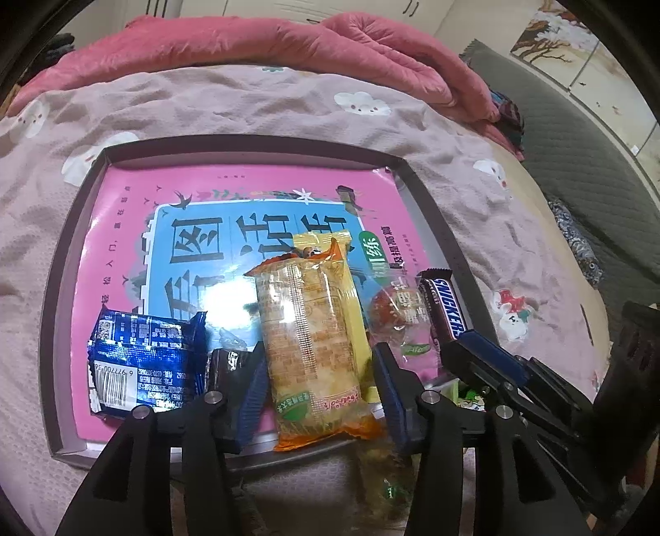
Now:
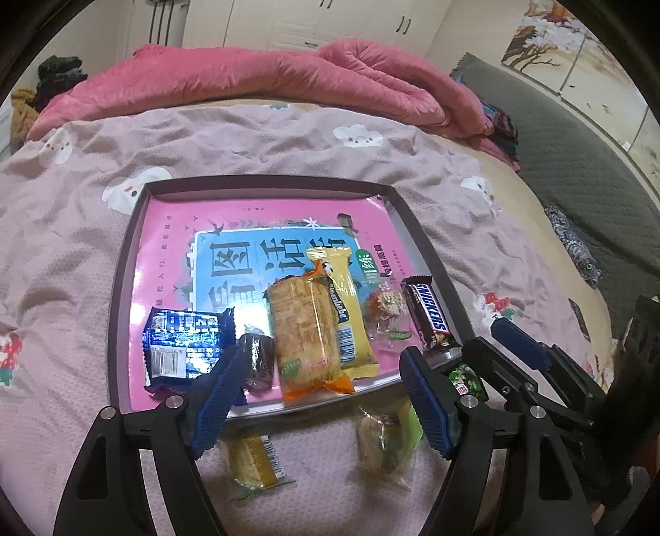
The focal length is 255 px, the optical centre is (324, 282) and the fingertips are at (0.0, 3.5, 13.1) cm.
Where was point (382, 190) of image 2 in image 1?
[391, 162]
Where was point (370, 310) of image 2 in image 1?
[378, 315]
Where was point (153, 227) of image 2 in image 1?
[107, 201]
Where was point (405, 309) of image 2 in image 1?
[424, 314]
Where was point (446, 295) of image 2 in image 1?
[466, 294]
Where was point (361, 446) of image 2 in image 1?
[362, 491]
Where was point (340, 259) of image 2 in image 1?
[341, 243]
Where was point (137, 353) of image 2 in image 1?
[82, 366]
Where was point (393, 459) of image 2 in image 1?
[401, 507]
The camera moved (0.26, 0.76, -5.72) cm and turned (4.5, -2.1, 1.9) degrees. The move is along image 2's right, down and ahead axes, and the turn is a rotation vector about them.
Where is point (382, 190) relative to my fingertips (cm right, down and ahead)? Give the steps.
In image 1: (391, 162)
Lens distortion: too large to triangulate
Depth by eye ≈ 31.0 cm
Right of the camera ≈ 7.5 cm
Down from the camera ≈ -12.0 cm
Offset = (right, down, depth) - fingertips = (7.5, -12.0, 31.0) - (0.0, 3.5, 13.1) = (7.5, -15.5, 17.9) cm
Between the fingers? no
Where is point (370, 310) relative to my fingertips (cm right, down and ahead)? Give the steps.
In image 1: (378, 315)
Lens distortion: small
Without the rotation = (378, 315) rotated by (-4.5, 2.1, -1.9) degrees = (390, 334)
Shift in y = 334 - 310 = 24 px
Pixels from centre = 334 - 282 = 52 px
Depth = (focal length × move down - pixels from centre × move ahead) / shift = (255 × 0.76 - 52 × (-5.72)) / 24 = (193.8 - (-297.44)) / 24 = 491.24 / 24 = 20.5 cm
Right of the camera = (x - centre x) × depth / focal length = (370 - 324) × 20.5 / 255 = 3.7 cm
Down from the camera = (y - centre y) × depth / focal length = (310 - 282) × 20.5 / 255 = 2.3 cm
Offset = (right, down, depth) - fingertips = (3.7, 2.3, 20.5) - (0.0, 3.5, 13.1) = (3.7, -1.2, 7.4) cm
Between the fingers? no
